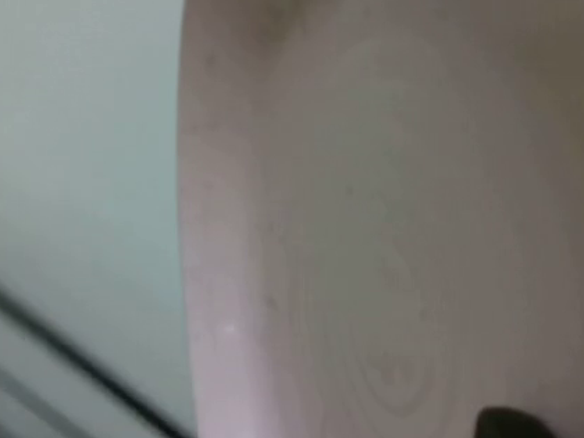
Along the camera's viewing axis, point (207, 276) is 23.2 cm out.
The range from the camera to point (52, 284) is 47.2 cm.
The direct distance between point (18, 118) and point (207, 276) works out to 25.1 cm.
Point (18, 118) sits 44.1 cm from the camera.
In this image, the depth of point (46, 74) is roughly 42.6 cm.
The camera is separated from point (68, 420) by 50.1 cm.
